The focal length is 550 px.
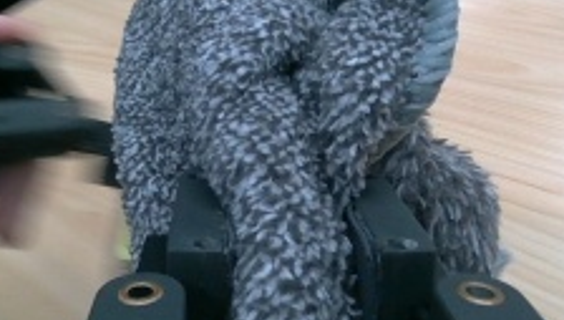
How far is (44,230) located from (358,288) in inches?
9.87

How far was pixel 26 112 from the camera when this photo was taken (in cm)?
13.8

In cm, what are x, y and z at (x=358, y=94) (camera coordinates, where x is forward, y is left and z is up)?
(8.6, -1.2, 1.0)

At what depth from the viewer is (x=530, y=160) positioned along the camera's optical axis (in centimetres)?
29.0

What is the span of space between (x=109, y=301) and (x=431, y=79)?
60 mm

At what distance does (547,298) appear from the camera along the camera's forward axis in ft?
0.762

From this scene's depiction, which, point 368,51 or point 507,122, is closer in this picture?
point 368,51

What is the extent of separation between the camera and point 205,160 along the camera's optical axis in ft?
0.290

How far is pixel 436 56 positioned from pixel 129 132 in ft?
0.216

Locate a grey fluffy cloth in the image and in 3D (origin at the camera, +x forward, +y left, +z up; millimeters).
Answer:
[305, 86], at (91, -4, 12)

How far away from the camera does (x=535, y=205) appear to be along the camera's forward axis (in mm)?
268

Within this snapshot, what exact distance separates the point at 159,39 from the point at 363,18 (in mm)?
45

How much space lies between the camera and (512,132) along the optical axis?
305 mm

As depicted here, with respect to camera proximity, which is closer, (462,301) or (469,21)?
(462,301)

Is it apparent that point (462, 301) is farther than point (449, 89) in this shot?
No

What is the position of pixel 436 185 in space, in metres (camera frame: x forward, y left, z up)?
(0.103, -0.028, -0.005)

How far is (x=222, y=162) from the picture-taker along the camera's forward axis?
85mm

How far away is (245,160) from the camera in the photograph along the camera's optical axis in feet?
0.272
